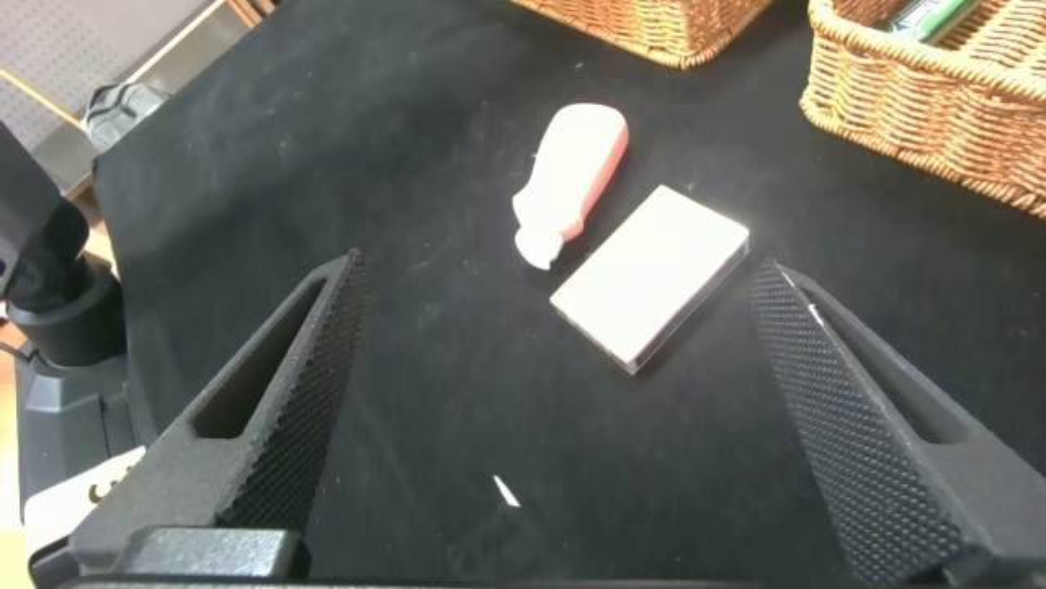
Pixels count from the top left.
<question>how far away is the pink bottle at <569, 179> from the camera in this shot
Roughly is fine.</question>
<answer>roughly 0.33 m</answer>
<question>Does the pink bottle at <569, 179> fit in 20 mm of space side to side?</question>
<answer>no</answer>
